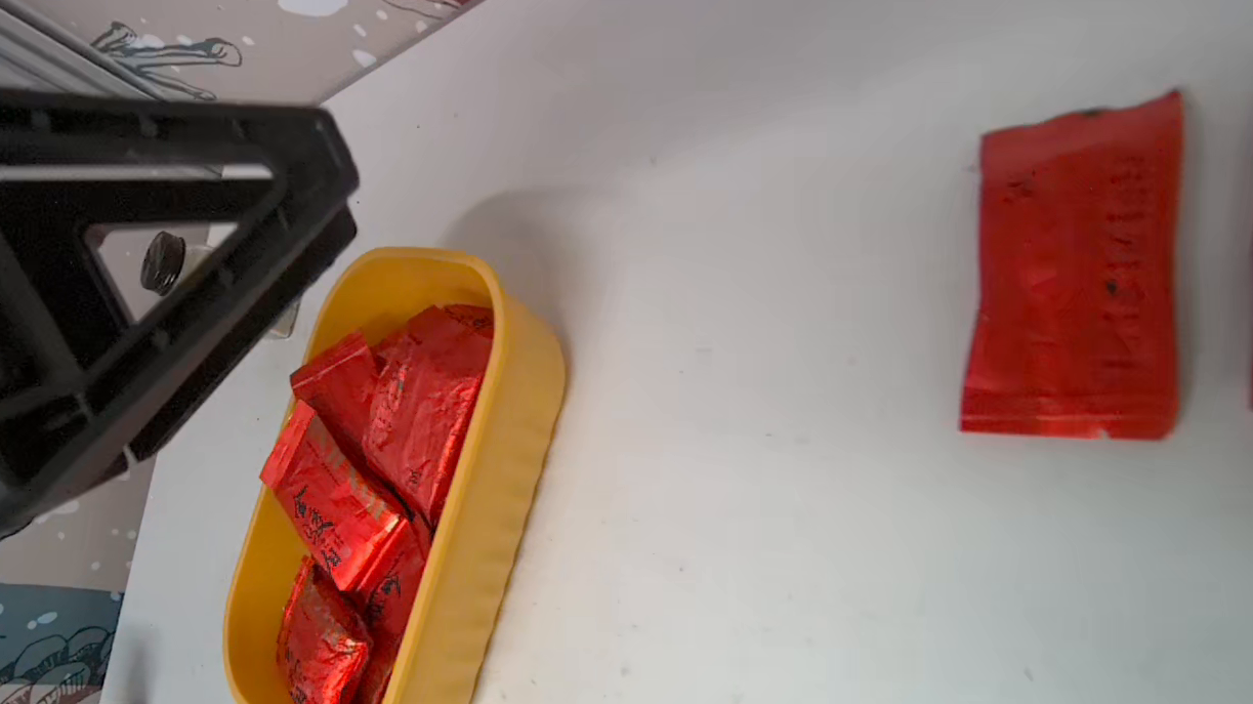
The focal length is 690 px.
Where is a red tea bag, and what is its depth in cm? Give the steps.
Location: (1075, 369)
Edges: (1069, 437), (1074, 114)
Apparent size = sqrt((1074 - 1069)**2 + (437 - 114)**2) = 323 px
Actual size ~ 10.4 cm
Distance = focal length * actual size / apparent size = 690 * 10.4 / 323 = 22.2 cm
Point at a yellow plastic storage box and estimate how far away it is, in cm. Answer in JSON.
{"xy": [399, 279], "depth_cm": 40.2}
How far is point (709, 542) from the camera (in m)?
0.29
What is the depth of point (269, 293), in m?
0.15
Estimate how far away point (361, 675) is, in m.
0.35
